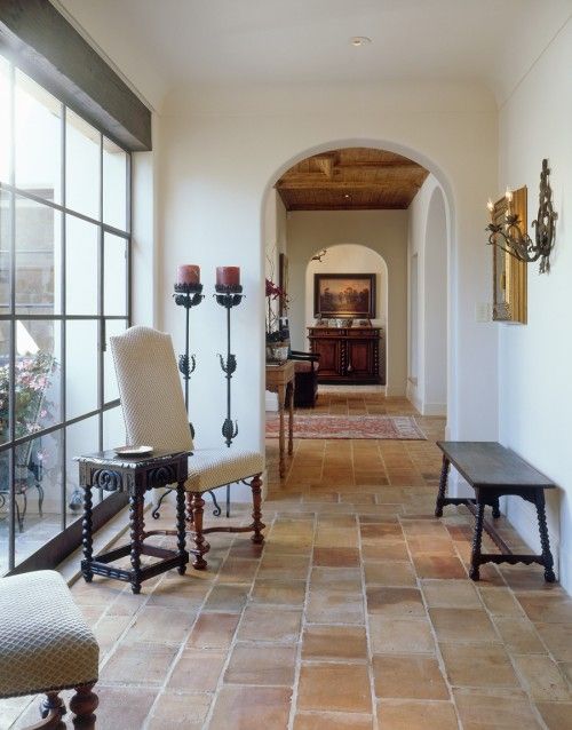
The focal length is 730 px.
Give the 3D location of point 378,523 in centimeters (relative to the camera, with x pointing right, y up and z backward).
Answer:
(56, -96, -439)

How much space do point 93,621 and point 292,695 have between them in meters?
0.98

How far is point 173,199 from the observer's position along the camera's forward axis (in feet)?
15.8

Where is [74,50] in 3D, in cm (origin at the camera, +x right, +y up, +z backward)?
(-96, 143, -331)

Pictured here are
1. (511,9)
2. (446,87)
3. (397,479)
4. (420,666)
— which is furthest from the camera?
(397,479)

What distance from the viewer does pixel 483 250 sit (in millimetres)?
4680

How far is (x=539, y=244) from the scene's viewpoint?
3.58m

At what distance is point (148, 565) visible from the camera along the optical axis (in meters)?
3.36

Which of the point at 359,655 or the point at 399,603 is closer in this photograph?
the point at 359,655

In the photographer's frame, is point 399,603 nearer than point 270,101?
Yes

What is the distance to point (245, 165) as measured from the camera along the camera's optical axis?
15.7ft

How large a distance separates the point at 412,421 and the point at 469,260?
13.4 feet

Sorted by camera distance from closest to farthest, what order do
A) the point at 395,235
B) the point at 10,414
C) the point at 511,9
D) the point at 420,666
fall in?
the point at 420,666 → the point at 10,414 → the point at 511,9 → the point at 395,235

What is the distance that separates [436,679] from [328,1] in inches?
119

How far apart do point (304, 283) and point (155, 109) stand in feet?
22.8

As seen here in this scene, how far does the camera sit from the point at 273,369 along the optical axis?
525cm

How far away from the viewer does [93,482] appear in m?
3.26

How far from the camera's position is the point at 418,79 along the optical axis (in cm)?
459

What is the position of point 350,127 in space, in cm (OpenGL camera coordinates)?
(42, 154, -471)

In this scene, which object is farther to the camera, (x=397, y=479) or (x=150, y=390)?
(x=397, y=479)

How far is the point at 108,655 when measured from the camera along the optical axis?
2.61 m

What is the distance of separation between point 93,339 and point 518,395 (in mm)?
2455

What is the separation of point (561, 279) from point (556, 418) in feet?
2.14
